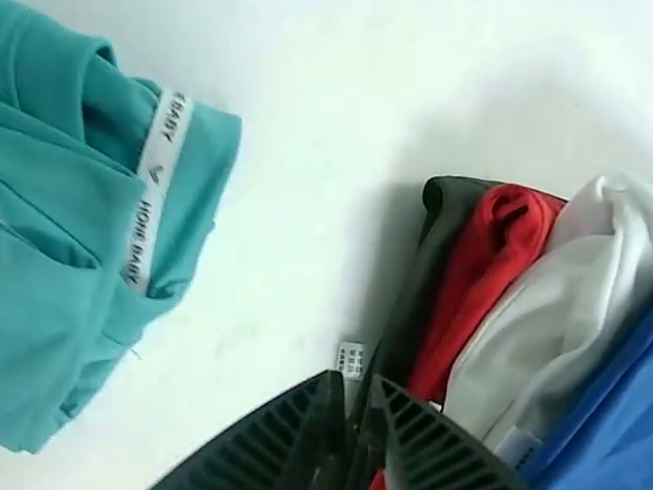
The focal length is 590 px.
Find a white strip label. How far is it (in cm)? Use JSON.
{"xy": [172, 117], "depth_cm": 18.3}
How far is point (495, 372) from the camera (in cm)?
18.3
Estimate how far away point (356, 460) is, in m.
0.214
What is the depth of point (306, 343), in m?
0.220
